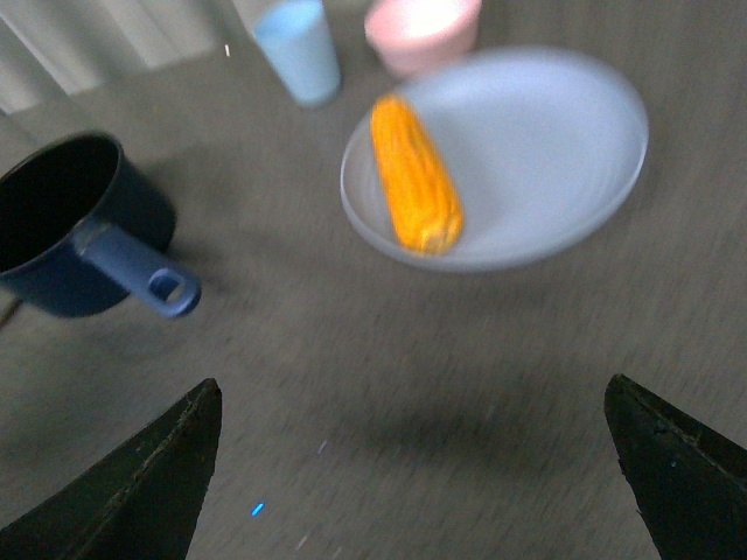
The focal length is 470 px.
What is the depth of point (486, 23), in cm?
47.7
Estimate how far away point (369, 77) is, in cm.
48.8
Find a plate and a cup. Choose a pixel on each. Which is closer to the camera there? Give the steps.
Plate: at (538, 128), depth ≈ 36.3 cm
Cup: at (292, 34), depth ≈ 42.5 cm
Compare the depths: 36.3 < 42.5
Closer to the camera: plate
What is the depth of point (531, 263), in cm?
30.5
